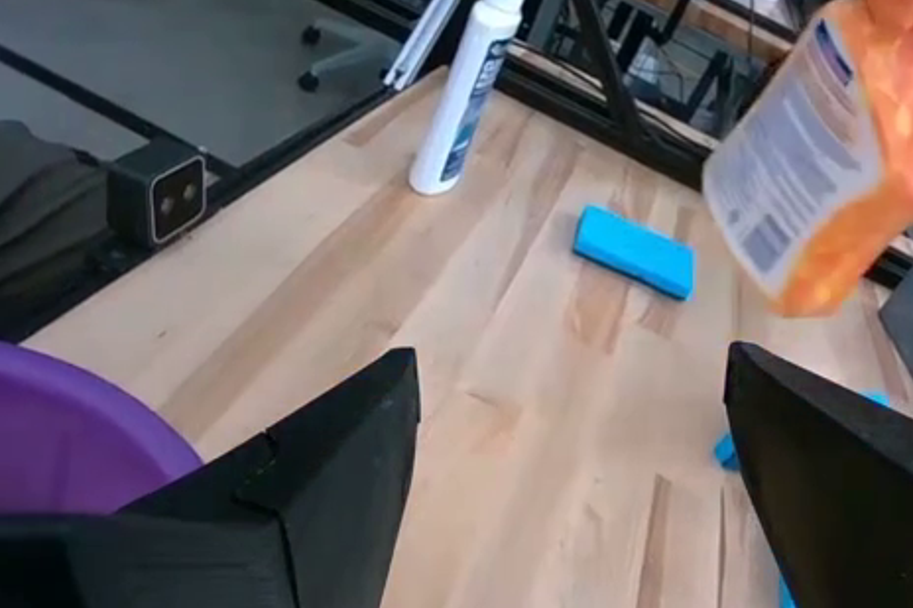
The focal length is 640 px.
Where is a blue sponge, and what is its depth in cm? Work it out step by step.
Location: (616, 244)
Opposite edges: (578, 226), (692, 276)
Apparent span = sqrt((692 - 578)^2 + (276 - 226)^2) = 124 px
Actual span: about 10.4 cm
Distance = focal length * actual span / apparent span = 640 * 10.4 / 124 = 53.7 cm
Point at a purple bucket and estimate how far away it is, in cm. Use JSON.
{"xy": [26, 437], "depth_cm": 15.6}
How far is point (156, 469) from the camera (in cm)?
14.7
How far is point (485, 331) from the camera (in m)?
0.419
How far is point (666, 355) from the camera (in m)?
0.473
